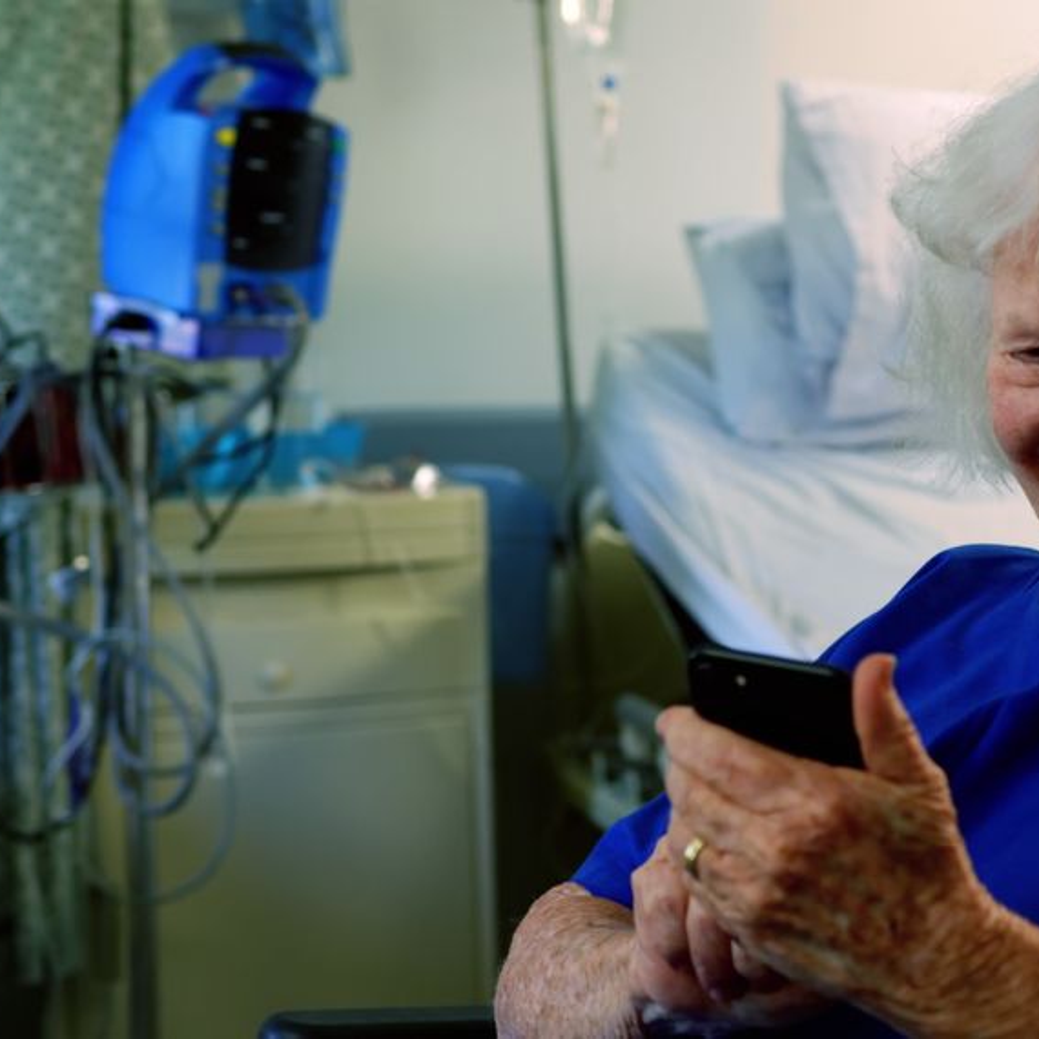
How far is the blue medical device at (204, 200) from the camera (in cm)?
241.4
